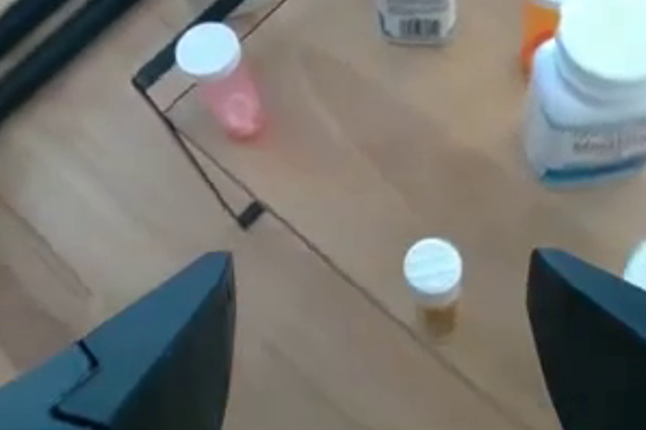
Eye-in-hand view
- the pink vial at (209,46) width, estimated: 2.3 cm.
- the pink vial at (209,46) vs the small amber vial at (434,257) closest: The small amber vial.
